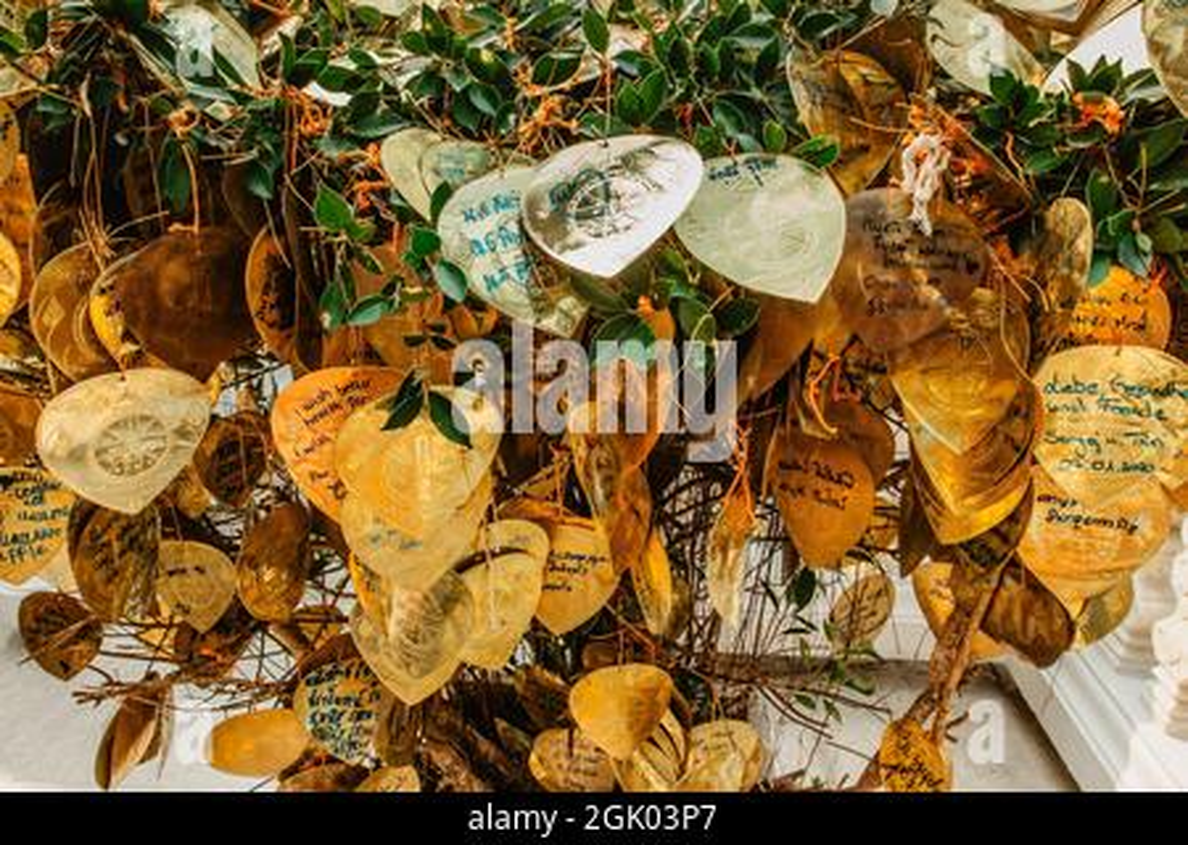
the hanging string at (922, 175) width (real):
19 mm
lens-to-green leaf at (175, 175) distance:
981 mm
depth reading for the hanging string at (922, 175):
918 mm
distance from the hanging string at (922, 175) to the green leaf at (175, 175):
407 mm
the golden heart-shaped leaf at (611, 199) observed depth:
875 mm
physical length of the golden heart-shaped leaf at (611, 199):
92 mm
